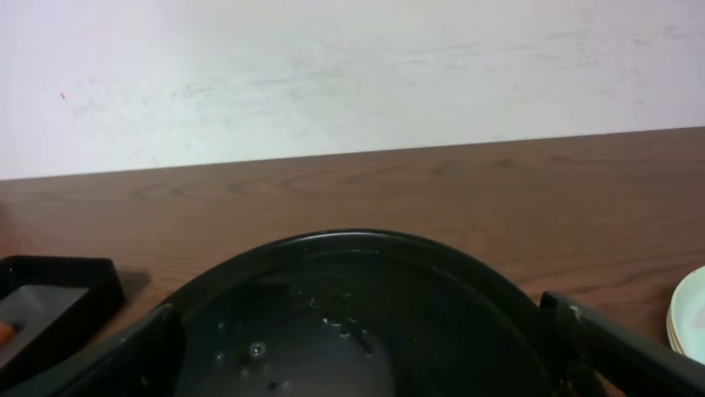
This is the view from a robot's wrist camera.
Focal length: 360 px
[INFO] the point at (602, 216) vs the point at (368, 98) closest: the point at (602, 216)
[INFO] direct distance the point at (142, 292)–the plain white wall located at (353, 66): 42cm
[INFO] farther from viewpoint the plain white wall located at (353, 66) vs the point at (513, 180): the plain white wall located at (353, 66)
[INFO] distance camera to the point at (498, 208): 43cm
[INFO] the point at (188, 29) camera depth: 56cm
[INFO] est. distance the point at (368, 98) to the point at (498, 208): 28cm
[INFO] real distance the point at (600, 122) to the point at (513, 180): 21cm
